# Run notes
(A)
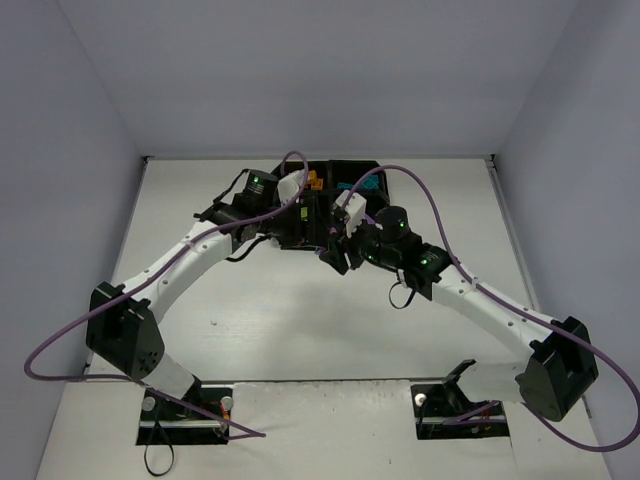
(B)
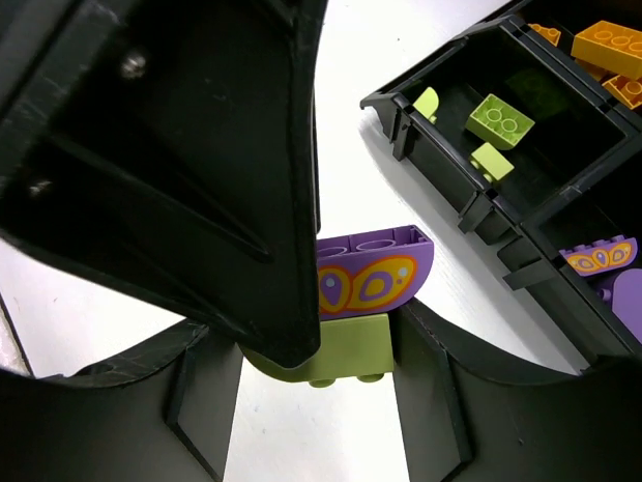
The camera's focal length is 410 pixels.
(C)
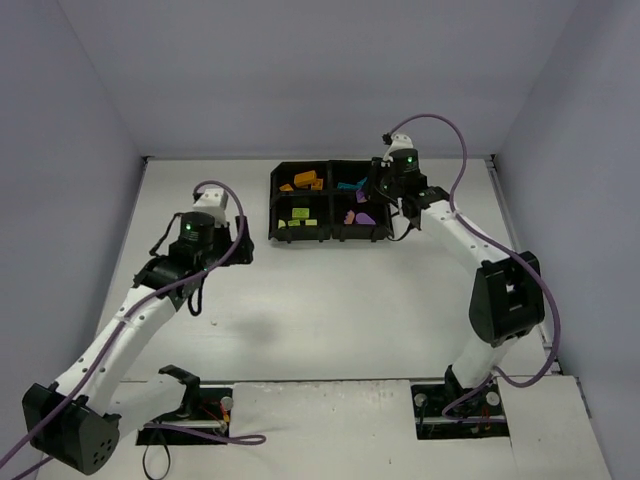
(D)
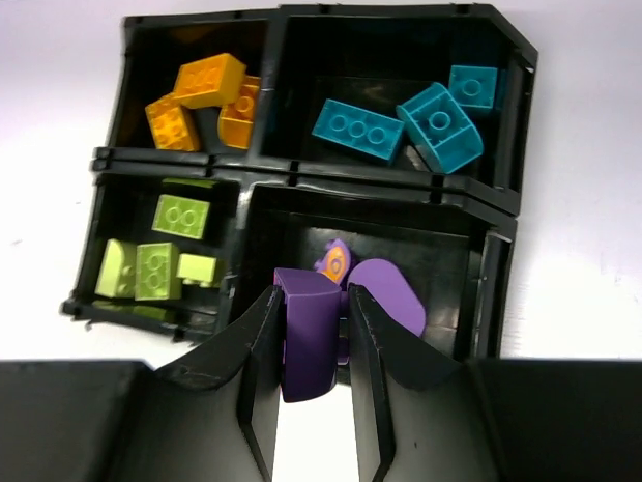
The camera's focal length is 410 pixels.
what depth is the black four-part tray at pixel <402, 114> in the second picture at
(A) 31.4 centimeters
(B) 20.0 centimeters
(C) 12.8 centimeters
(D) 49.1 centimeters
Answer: (A)
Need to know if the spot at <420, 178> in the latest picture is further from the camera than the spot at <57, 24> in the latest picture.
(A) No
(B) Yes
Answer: (A)
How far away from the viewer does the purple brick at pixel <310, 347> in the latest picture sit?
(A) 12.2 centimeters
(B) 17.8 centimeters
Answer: (A)
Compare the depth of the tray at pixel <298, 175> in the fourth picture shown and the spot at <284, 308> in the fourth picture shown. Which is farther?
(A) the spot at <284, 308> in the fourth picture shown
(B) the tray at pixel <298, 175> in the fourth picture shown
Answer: (B)
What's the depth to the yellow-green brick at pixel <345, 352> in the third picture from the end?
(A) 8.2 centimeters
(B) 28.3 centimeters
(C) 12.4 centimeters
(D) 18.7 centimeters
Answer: (C)
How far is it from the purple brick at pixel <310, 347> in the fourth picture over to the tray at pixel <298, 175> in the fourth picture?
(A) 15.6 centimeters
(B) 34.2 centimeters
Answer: (A)
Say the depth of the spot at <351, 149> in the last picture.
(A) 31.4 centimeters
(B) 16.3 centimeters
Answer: (A)
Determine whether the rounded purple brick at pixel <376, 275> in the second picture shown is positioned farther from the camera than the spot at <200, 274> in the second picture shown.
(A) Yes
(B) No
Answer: (A)
